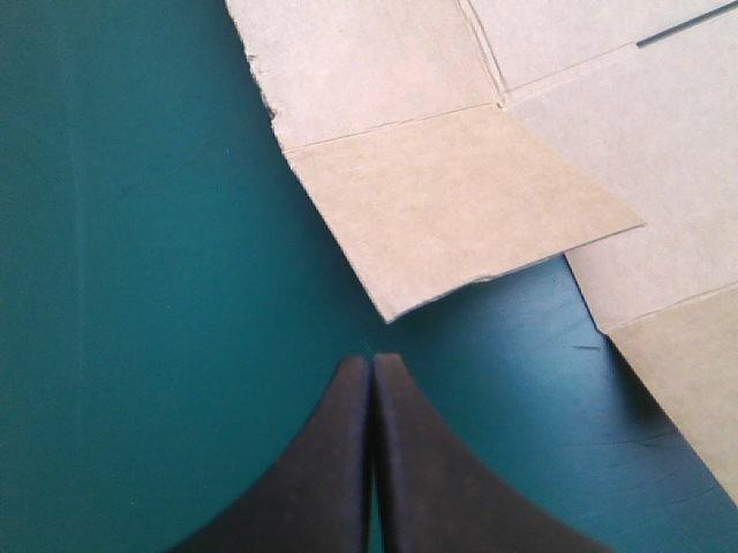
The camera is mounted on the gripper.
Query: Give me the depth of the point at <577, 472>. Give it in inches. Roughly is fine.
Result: approximately 9 inches
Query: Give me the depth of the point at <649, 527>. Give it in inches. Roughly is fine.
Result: approximately 9 inches
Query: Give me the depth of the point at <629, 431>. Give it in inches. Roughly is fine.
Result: approximately 9 inches
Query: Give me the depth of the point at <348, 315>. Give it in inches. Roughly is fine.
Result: approximately 10 inches
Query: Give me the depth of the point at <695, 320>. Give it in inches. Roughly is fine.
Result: approximately 9 inches
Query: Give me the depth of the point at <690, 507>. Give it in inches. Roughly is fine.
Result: approximately 8 inches
